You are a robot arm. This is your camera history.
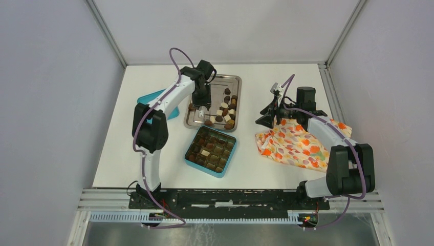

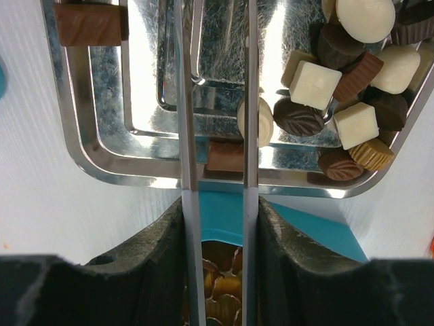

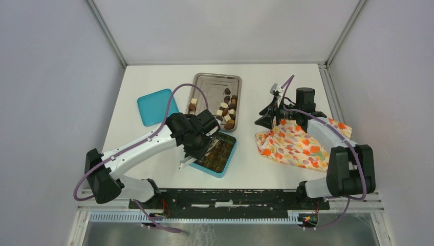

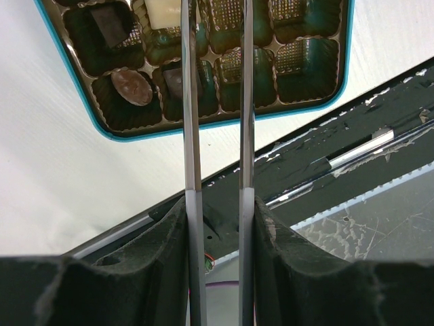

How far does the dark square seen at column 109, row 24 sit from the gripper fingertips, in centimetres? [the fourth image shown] My estimate: 14.5 centimetres.
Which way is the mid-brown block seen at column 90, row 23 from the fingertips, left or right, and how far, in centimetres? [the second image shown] Estimate: 7.2 centimetres to the left.
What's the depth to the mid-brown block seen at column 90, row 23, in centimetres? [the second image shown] 16.0 centimetres.
